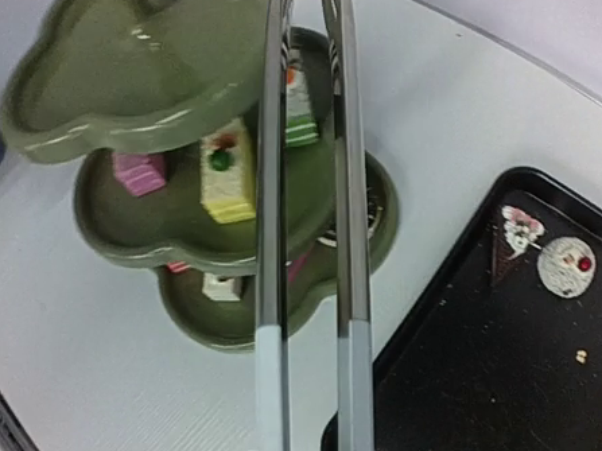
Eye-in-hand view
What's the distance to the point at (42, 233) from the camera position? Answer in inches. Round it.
It's 20 inches away.
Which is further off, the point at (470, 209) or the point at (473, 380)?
the point at (470, 209)
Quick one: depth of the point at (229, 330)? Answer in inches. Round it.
16 inches from the camera.
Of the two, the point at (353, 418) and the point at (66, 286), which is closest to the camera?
The point at (353, 418), it seems.
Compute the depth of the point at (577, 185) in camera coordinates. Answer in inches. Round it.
That's 17 inches.
